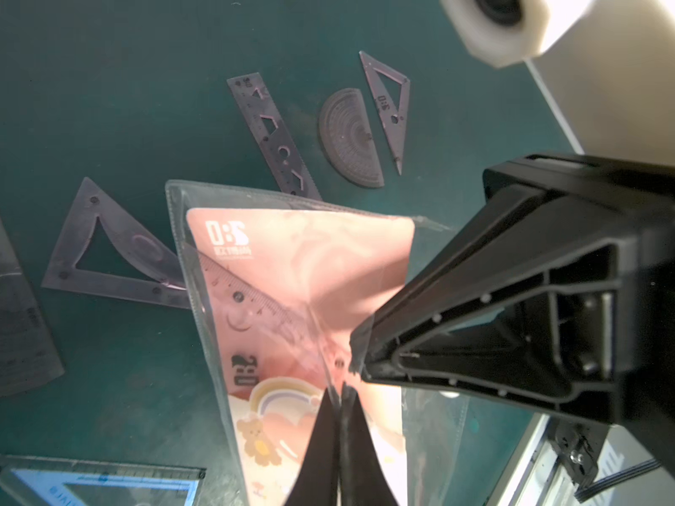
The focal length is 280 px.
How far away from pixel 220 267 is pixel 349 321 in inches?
2.07

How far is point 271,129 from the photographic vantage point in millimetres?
239

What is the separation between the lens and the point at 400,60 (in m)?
0.317

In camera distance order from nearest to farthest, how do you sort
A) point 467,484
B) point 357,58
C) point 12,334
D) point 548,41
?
point 548,41 < point 12,334 < point 467,484 < point 357,58

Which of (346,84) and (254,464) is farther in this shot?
(346,84)

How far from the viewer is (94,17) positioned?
200mm

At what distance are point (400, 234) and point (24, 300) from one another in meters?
0.210

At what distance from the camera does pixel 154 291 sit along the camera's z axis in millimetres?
187

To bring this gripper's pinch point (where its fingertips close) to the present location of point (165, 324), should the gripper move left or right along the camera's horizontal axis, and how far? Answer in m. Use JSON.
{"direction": "left", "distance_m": 0.113}

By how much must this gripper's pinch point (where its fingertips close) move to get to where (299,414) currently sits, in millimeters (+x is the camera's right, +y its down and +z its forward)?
(-15, 8, 10)

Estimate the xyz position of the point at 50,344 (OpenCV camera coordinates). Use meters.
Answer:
(-0.163, 0.048, 0.163)

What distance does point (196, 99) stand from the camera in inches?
8.61

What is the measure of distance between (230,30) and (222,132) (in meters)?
0.092

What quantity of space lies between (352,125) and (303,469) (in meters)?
0.266

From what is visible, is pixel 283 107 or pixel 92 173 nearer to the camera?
pixel 92 173

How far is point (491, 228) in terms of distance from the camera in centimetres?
9.0

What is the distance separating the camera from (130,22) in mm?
209

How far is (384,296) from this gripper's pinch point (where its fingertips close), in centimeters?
3.9

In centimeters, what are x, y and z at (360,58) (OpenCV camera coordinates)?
(2.4, -19.2, 29.3)

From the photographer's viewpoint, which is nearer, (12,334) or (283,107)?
(12,334)

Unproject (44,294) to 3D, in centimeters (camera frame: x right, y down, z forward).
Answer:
(-16.9, 2.3, 16.6)

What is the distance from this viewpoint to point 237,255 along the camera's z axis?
107mm

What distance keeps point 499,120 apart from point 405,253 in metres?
0.366

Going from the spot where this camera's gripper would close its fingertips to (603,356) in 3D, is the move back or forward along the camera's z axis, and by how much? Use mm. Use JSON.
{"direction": "back", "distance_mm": 18}

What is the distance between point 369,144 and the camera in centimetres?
27.8

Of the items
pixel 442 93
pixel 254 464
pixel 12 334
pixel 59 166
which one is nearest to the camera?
pixel 254 464

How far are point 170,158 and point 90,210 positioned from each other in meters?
0.058
